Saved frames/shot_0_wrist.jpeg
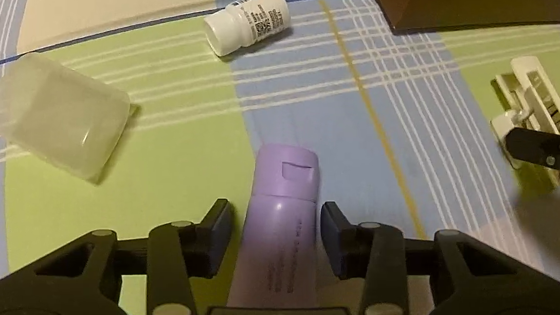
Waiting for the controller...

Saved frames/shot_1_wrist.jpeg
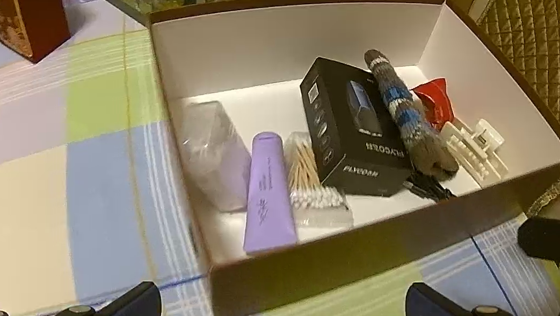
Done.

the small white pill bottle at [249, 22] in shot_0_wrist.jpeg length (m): 0.050
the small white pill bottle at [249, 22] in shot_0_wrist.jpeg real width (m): 0.028
